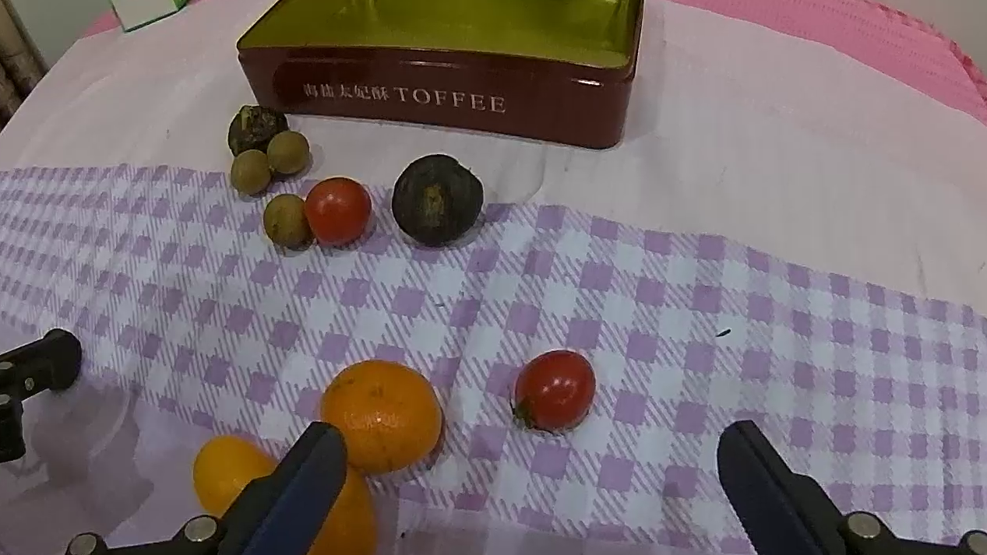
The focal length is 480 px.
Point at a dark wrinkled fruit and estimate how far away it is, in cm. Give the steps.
Location: (439, 197)
Opposite edges: (409, 235), (462, 167)
Apparent size = sqrt((462 - 409)^2 + (235 - 167)^2) = 86 px
Real size: about 3.6 cm
Depth = focal length * real size / apparent size = 480 * 3.6 / 86 = 20.1 cm
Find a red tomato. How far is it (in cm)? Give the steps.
Location: (556, 387)
Opposite edges: (552, 431), (557, 350)
Apparent size = sqrt((557 - 552)^2 + (431 - 350)^2) = 81 px
Real size: about 2.8 cm
Depth = focal length * real size / apparent size = 480 * 2.8 / 81 = 16.6 cm
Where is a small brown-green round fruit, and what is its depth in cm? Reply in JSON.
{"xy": [287, 229], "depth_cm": 18.8}
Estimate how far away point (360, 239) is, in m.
0.20
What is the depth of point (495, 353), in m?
0.18
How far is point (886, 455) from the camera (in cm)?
16.0
